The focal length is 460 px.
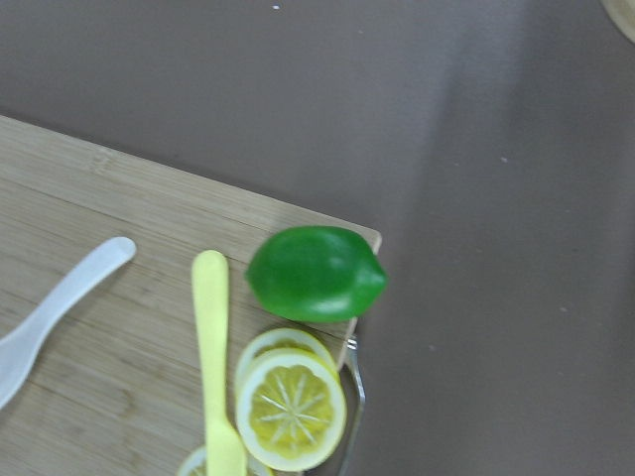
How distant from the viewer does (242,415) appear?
21.3cm

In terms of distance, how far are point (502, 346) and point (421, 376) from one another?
46 millimetres

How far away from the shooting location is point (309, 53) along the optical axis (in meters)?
0.290

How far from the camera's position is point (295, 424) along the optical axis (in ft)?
0.690

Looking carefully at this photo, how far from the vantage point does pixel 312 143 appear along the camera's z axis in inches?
11.09

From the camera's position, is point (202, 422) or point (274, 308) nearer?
point (274, 308)

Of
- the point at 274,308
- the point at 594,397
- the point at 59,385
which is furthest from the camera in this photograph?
the point at 59,385

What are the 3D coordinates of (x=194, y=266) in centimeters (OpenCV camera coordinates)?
(-6.6, 1.6, 24.6)

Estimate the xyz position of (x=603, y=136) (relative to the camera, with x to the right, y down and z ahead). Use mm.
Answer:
(158, -56, 254)

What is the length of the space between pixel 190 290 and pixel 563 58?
0.819 ft

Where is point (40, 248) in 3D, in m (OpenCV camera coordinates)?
(-0.168, 0.007, 0.276)

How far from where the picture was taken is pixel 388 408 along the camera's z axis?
250 millimetres

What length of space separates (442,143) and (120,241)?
19.2cm

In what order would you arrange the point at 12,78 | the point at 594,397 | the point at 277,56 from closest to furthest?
the point at 594,397 < the point at 277,56 < the point at 12,78

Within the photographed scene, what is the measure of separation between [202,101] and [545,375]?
260mm

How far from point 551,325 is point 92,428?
0.835ft

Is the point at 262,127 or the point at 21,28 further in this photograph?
the point at 21,28

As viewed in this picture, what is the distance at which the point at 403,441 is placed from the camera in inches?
9.75

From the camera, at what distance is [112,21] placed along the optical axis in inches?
12.57

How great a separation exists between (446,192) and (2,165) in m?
0.271

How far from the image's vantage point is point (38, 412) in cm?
25.7

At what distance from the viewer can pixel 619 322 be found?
0.787ft

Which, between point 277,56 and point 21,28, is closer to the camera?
point 277,56
